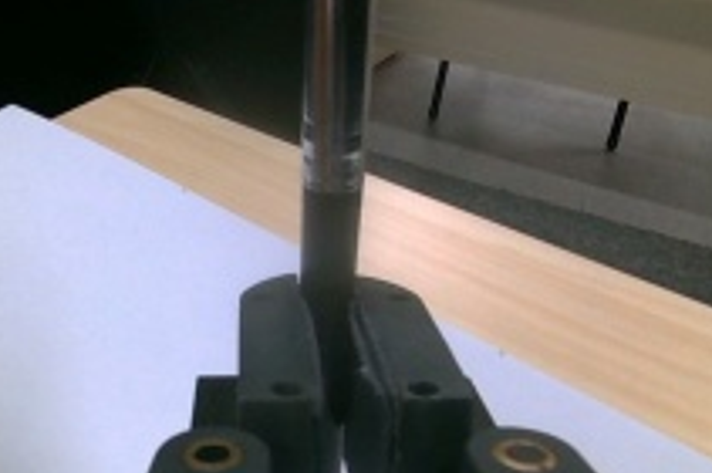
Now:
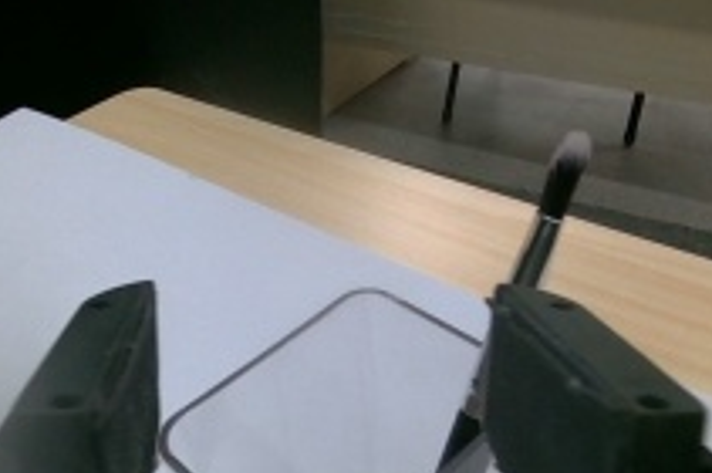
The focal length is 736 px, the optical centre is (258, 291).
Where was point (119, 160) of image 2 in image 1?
[109, 167]
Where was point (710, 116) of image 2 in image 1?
[692, 125]
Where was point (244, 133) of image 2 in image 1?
[235, 142]
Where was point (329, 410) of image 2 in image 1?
hidden
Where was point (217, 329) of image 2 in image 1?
[205, 353]
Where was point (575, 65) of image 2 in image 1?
[563, 70]
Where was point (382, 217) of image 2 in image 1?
[371, 239]
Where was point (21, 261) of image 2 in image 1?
[9, 271]
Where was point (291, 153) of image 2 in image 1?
[282, 166]
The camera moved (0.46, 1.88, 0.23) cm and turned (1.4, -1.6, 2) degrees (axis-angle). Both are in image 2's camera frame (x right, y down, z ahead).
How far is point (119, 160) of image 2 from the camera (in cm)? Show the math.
In image 1: (109, 167)
Lens distortion: small
With the camera's turn undone = (109, 167) rotated by (-1.4, 1.6, -2) degrees = (127, 191)
Parallax in y = 191 - 160 = 31 px
Pixels from centre = 191 - 291 = -100 px
Depth = (focal length × move down - pixels from centre × move ahead) / parallax = (736 × 1.88 - (-100) × 0.23) / 31 = (1383.68 - (-23)) / 31 = 1406.68 / 31 = 45.4 cm
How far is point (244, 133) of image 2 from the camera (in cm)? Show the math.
In image 1: (235, 142)
Lens distortion: small
With the camera's turn undone = (235, 142) rotated by (-1.4, 1.6, -2) degrees = (251, 161)
Parallax in y = 161 - 133 = 28 px
Pixels from centre = 161 - 291 = -130 px
Depth = (focal length × move down - pixels from centre × move ahead) / parallax = (736 × 1.88 - (-130) × 0.23) / 28 = (1383.68 - (-29.9)) / 28 = 1413.58 / 28 = 50.5 cm
